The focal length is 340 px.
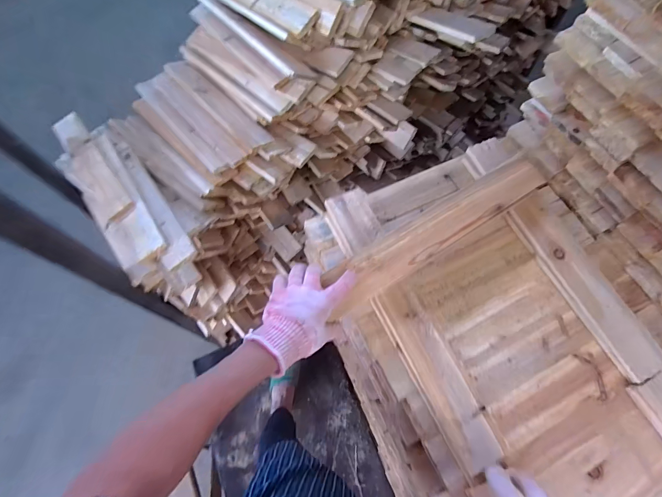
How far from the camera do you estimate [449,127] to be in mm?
1223

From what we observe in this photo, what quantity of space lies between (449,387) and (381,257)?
0.749 ft

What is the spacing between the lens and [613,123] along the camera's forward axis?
1.655 feet

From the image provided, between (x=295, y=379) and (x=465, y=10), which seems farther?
(x=295, y=379)

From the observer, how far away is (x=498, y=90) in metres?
1.34

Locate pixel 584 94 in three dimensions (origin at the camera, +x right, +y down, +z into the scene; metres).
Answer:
(0.417, -0.253, 0.524)

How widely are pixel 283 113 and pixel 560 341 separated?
2.529 ft

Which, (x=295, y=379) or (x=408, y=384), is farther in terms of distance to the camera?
(x=295, y=379)

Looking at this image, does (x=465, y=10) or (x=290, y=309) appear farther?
(x=465, y=10)

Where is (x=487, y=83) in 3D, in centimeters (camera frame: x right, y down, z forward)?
(62.4, -65.6, 129.5)

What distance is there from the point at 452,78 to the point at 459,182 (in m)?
0.55

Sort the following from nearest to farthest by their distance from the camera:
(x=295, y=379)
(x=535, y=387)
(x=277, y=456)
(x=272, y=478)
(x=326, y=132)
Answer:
(x=535, y=387), (x=272, y=478), (x=277, y=456), (x=326, y=132), (x=295, y=379)

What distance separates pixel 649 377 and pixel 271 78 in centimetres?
96.5

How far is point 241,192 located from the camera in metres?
0.96

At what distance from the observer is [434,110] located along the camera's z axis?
43.64 inches

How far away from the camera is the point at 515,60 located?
121.0 centimetres

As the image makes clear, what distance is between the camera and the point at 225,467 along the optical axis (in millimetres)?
1146

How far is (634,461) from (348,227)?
0.58m

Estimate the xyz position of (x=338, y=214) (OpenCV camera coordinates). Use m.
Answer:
(0.016, -0.065, 0.649)

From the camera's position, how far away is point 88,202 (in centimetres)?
98.9

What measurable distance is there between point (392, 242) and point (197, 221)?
588 millimetres

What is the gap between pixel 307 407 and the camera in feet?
3.98

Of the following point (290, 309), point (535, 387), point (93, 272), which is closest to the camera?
point (290, 309)
